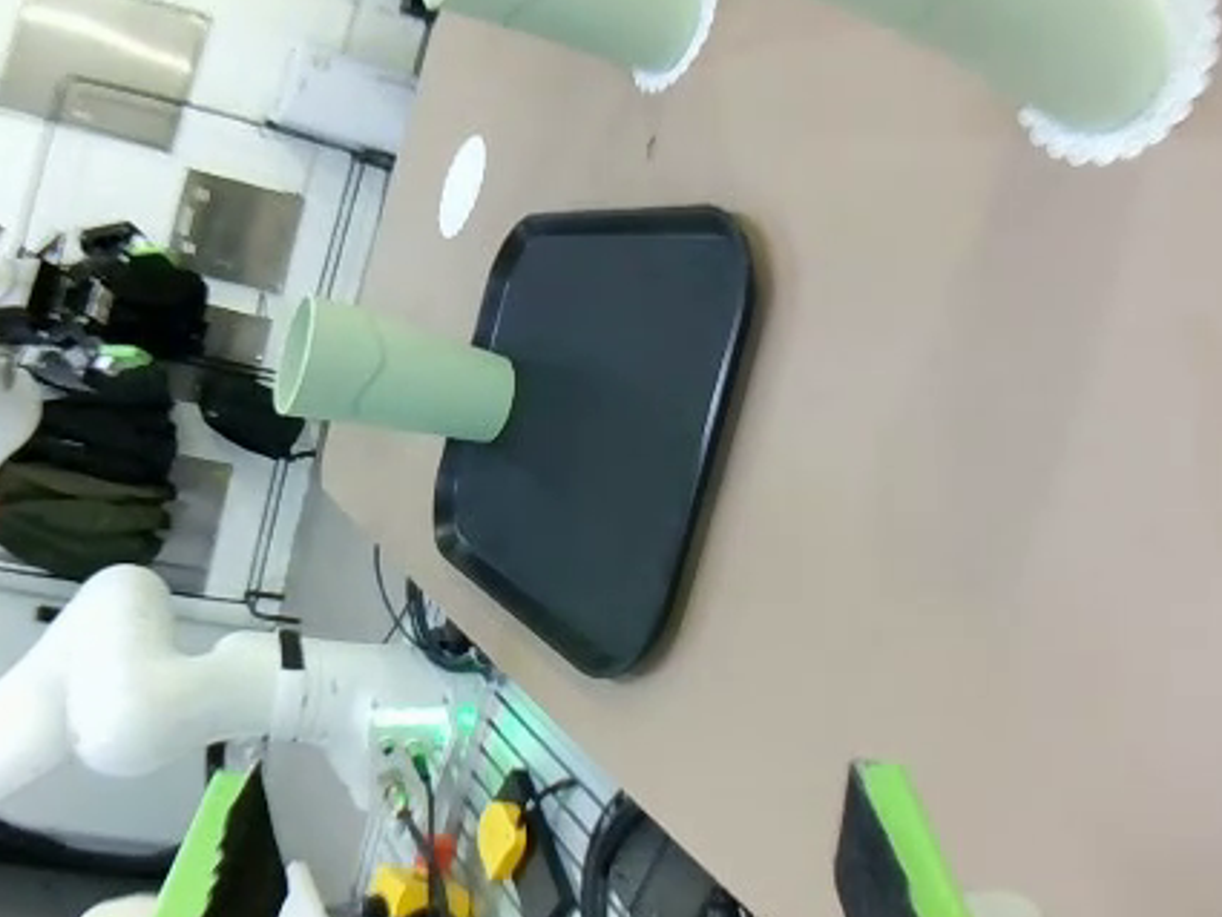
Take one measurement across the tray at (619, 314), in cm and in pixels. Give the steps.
True size ≈ 26.5 cm
Edges: (535, 633), (645, 210)
Size in the image = √((645 − 535)² + (633 − 210)²) = 437 px
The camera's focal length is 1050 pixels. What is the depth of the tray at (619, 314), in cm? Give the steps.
Distance from the camera = focal length × true size / size in the image = 1050 × 26.5 / 437 = 63.7 cm
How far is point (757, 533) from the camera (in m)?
0.482
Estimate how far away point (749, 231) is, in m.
0.527
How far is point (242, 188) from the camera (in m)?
4.166
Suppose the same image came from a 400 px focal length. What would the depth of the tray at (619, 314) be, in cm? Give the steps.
Distance from the camera = focal length × true size / size in the image = 400 × 26.5 / 437 = 24.3 cm
